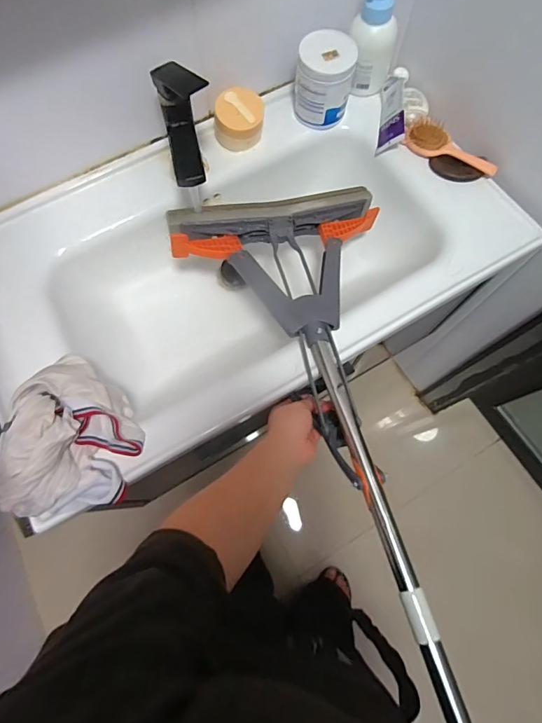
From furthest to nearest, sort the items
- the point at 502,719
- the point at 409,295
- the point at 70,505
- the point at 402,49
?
the point at 502,719 > the point at 402,49 > the point at 409,295 > the point at 70,505

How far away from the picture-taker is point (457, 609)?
1401 millimetres

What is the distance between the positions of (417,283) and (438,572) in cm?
111.2

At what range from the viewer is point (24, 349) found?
0.62 metres

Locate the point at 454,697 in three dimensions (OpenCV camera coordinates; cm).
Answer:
(16.4, 29.6, 45.0)

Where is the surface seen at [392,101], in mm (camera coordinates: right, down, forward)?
(210, -459, 708)

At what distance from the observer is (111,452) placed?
55.1cm

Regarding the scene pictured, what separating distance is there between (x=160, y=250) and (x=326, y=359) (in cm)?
35.8

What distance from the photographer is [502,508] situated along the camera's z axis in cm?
140.6

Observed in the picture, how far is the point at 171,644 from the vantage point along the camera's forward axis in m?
0.30

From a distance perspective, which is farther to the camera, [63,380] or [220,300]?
[220,300]

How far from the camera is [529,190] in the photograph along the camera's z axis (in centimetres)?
67.9

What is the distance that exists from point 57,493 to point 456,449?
4.269 feet

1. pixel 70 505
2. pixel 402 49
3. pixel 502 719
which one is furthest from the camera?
pixel 502 719

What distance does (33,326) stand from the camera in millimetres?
624

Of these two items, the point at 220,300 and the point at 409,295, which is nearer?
the point at 409,295

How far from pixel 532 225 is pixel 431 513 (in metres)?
1.06

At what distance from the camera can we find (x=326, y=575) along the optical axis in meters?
1.28

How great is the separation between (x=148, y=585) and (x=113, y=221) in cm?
53.6

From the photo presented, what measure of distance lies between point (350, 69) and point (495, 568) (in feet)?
4.59

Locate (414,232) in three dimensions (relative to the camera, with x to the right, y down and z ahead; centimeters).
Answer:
(24.0, -22.5, 72.0)

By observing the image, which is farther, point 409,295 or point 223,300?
point 223,300

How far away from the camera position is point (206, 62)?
61.2 centimetres
